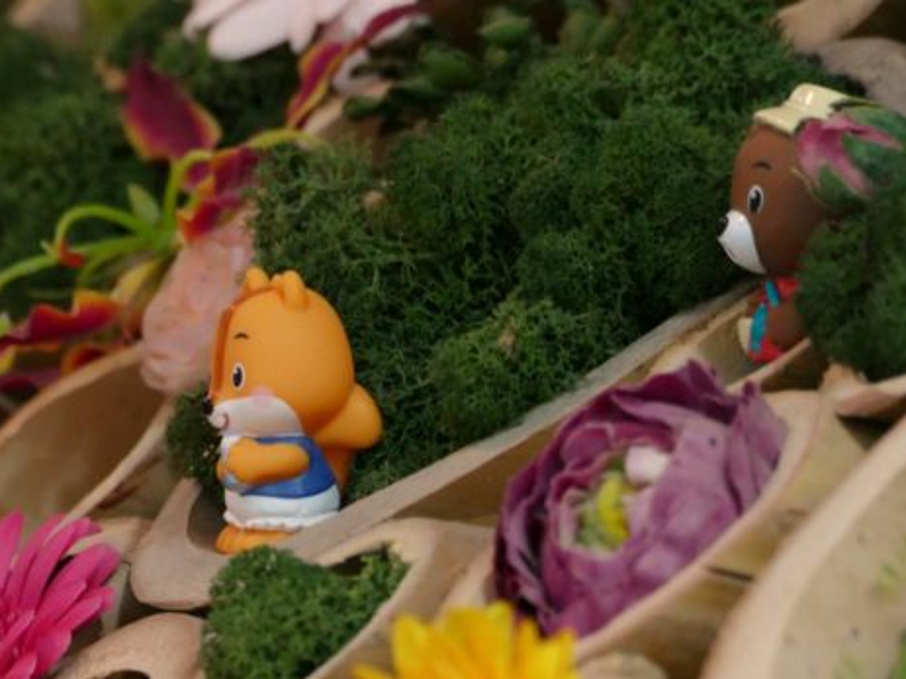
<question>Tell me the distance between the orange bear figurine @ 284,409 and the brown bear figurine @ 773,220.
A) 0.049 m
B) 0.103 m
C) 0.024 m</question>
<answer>B</answer>
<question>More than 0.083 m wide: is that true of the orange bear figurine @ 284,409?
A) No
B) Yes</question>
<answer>A</answer>
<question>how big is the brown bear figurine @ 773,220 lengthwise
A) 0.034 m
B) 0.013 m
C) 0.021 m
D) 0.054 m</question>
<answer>D</answer>
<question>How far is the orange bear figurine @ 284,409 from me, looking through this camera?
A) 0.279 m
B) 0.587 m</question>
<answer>B</answer>
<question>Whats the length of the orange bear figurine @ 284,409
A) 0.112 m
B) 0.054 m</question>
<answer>B</answer>
